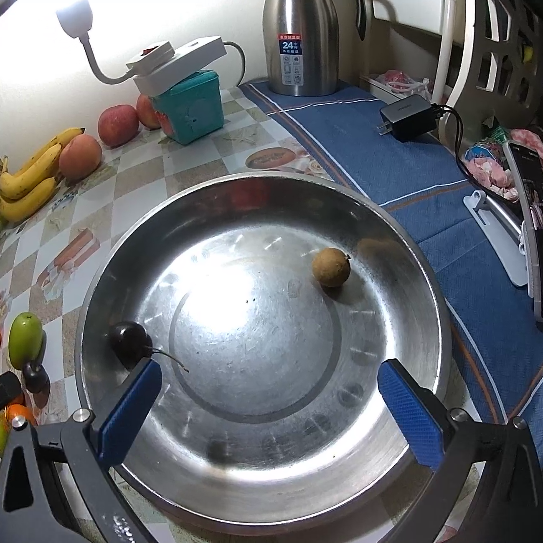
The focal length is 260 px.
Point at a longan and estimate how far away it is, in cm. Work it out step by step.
Pixel: (331, 267)
Edges: (316, 253), (345, 281)
Apparent span = sqrt((345 - 316)**2 + (281 - 253)**2) = 40 px
Physical span ~ 2.5 cm
Depth = focal length * physical span / apparent span = 260 * 2.5 / 40 = 16.2 cm
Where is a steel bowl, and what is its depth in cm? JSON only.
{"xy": [252, 178], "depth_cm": 18.6}
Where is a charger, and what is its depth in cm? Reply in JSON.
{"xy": [408, 115], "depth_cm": 22.3}
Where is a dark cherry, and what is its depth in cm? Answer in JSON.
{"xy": [127, 343], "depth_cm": 14.8}
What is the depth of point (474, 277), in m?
0.16
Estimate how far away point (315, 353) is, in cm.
15.3
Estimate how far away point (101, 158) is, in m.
0.31
